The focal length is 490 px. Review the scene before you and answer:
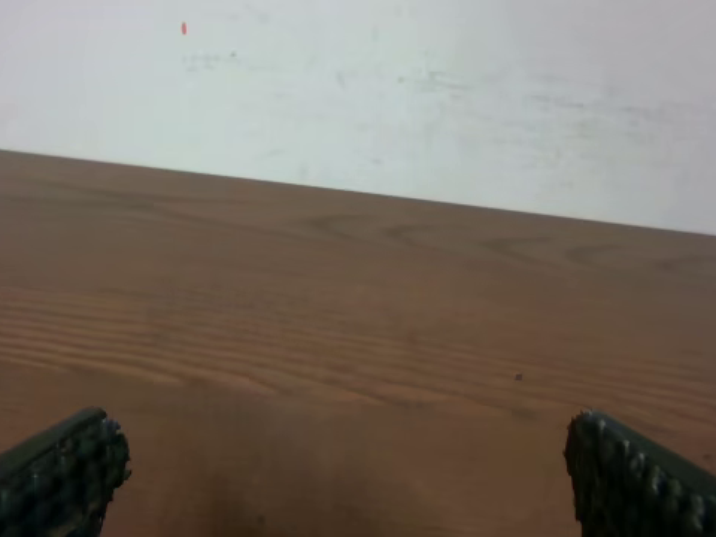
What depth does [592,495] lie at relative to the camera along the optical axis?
0.093 meters

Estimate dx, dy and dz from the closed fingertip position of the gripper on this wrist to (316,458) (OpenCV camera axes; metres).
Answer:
(-0.021, 0.077, 0.187)

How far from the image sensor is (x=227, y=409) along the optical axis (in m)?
0.303

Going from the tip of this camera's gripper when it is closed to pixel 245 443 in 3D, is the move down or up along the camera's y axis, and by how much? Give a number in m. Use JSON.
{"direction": "down", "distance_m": 0.070}

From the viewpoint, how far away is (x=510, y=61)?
1.777 feet

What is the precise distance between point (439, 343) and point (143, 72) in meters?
0.451

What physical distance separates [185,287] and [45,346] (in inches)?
4.40

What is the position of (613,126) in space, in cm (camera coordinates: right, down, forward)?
(30.5, -17.0, 58.0)

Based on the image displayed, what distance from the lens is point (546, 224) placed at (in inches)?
23.47

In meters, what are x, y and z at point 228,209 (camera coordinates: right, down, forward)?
(-0.143, -0.065, 0.535)

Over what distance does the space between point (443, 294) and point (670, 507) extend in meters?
0.372

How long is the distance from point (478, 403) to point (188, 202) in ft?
1.244

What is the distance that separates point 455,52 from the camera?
0.537m

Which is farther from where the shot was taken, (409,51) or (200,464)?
(409,51)

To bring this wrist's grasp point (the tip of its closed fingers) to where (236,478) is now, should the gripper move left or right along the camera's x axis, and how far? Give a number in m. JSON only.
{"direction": "left", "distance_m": 0.064}

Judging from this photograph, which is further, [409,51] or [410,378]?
[409,51]

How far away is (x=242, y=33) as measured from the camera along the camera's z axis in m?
0.528

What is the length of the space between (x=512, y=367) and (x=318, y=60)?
388 millimetres

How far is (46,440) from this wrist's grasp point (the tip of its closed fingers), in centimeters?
5.2

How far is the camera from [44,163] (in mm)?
582

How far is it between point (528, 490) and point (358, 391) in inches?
4.68

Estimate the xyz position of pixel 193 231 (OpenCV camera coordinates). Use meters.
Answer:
(-0.166, -0.037, 0.485)

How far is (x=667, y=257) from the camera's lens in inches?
21.96

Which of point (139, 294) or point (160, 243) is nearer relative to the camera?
point (139, 294)

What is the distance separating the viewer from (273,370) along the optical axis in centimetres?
33.7

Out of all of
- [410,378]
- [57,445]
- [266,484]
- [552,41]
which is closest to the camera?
[57,445]

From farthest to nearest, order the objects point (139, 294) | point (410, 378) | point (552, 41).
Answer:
point (552, 41) > point (139, 294) > point (410, 378)
